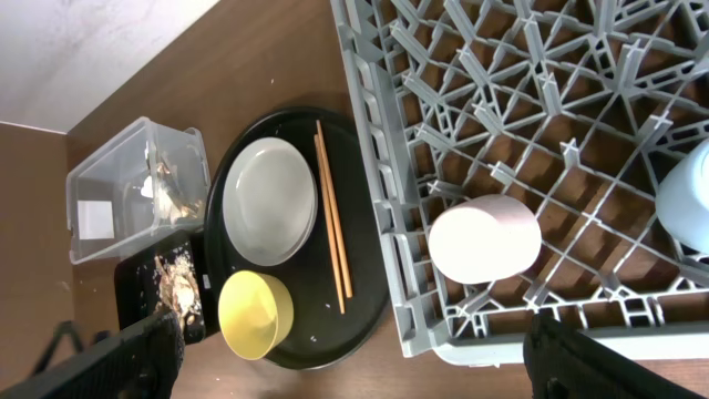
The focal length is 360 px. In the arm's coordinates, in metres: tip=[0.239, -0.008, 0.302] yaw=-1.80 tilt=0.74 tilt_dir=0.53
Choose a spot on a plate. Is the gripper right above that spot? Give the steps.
Plate: pixel (328, 334)
Where the gripper would land: (496, 266)
Gap right in the image ≈ -0.232 m
Gap up in the image ≈ -0.113 m
Image right, in the arm's axes = (cos(yaw), sin(yaw)) = (cos(-1.80), sin(-1.80)) = (-0.227, -0.974)
Image up, in the arm's axes = (-sin(yaw), cos(yaw)) = (0.974, -0.227)
Move = gap right * image right + gap up * image up = -0.232 * (-0.227, -0.974) + (-0.113) * (0.974, -0.227) = (-0.057, 0.252) m
Goal = tip + move = (0.239, -0.008) + (-0.057, 0.252) = (0.182, 0.244) m
Distance to move = sqrt((-0.057)^2 + 0.252^2) = 0.258 m
Lined up (within 0.02 m)? 0.258 >= 0.02, so no
